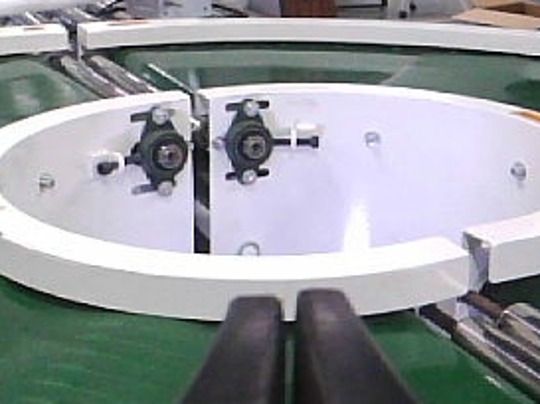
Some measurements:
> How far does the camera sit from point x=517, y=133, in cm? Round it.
109 centimetres from the camera.
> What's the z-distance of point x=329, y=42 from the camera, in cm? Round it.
Maybe 176 centimetres.
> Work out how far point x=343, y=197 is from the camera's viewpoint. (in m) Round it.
It's about 1.22 metres away.
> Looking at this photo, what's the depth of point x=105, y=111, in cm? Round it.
The depth is 109 centimetres.
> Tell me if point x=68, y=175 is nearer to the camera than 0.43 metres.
No.
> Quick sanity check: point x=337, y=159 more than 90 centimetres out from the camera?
Yes.
